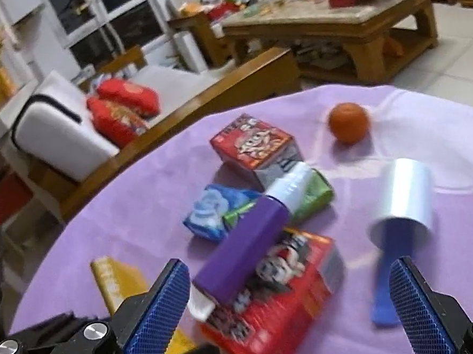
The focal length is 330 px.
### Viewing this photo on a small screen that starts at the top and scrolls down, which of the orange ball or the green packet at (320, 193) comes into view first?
the orange ball

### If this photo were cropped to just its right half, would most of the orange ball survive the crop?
yes

